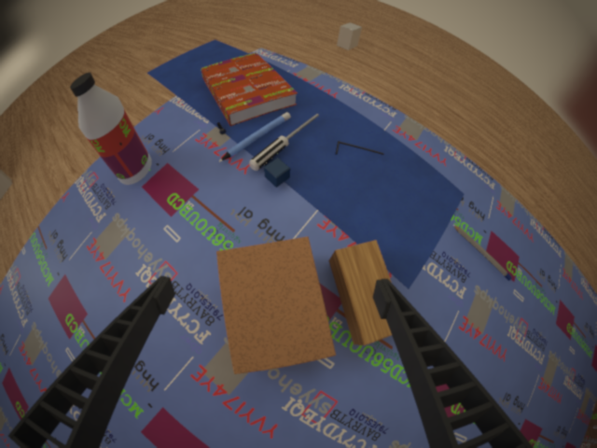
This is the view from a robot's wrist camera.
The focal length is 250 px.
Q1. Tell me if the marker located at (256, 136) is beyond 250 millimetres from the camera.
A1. yes

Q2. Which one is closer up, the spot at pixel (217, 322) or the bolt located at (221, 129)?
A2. the spot at pixel (217, 322)

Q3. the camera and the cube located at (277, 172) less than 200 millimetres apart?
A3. no

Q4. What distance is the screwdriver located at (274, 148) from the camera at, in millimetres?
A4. 342 millimetres

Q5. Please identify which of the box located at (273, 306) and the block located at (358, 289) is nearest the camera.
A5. the box

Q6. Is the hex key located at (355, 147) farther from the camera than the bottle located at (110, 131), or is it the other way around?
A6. the hex key

